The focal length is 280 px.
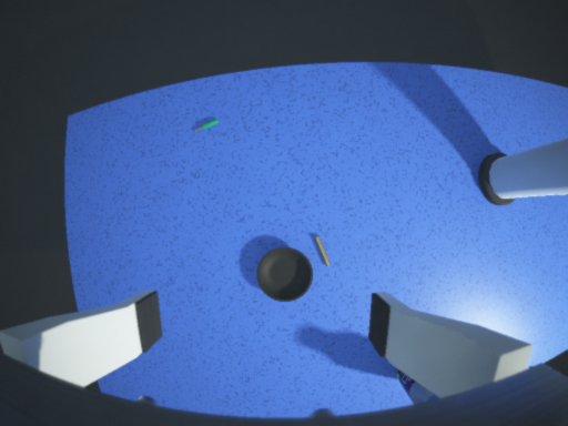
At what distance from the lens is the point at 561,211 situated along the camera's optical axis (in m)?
0.386

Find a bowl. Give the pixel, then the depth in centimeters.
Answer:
(284, 274), 40.1 centimeters

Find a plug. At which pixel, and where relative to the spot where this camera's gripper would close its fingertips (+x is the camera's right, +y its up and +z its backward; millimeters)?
[208,124], offset (-105, 181, -282)

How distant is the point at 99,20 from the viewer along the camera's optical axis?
1426 millimetres

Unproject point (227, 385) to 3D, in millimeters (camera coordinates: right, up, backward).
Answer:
(-93, -285, -405)

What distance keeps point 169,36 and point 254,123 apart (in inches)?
59.50

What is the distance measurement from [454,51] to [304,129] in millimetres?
1627

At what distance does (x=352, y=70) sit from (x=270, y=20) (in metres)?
1.322

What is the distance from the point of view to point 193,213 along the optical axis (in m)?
0.411

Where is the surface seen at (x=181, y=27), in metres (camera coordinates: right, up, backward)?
(-0.624, 1.130, -1.396)

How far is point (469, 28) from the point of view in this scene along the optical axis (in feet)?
4.366

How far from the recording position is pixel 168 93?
41.7 centimetres

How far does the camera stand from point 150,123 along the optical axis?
0.417 meters

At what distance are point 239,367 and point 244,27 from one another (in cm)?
164.3

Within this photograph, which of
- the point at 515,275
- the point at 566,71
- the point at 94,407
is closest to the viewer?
the point at 94,407

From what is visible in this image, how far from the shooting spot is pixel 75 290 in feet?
1.370

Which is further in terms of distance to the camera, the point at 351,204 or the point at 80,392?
the point at 351,204

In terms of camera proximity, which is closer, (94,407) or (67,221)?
(94,407)

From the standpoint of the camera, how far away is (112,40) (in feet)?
4.642
